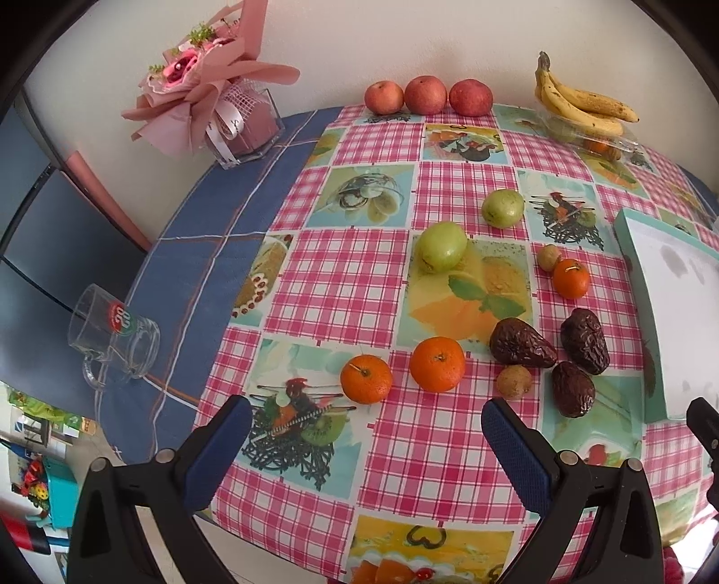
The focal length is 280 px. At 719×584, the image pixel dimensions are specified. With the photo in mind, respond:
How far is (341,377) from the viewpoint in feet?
0.630

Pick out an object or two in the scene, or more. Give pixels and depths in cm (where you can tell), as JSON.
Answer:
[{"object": "pink bouquet", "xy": [197, 85]}, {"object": "small brown fruit", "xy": [549, 256], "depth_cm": 19.8}, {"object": "glass mug", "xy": [114, 342]}]

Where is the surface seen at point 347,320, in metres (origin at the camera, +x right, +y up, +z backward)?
(-0.015, -0.004, -0.236)

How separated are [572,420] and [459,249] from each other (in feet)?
0.548

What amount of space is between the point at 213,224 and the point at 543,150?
500 millimetres

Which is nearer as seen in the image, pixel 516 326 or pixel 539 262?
pixel 516 326

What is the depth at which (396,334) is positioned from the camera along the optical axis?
0.221m

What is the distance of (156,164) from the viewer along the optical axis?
0.686 m

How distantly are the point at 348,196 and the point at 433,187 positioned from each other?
0.333 feet

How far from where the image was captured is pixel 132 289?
0.350 metres

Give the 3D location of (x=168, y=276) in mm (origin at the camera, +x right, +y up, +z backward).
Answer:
(-291, 60, -332)

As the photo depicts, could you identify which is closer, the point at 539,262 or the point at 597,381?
the point at 597,381

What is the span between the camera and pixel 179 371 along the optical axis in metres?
0.252

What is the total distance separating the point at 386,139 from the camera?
34.4cm

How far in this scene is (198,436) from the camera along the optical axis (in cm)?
7.1

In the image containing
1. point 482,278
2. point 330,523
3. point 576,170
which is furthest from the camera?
point 576,170

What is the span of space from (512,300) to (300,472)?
0.722 ft

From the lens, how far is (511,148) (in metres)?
0.292
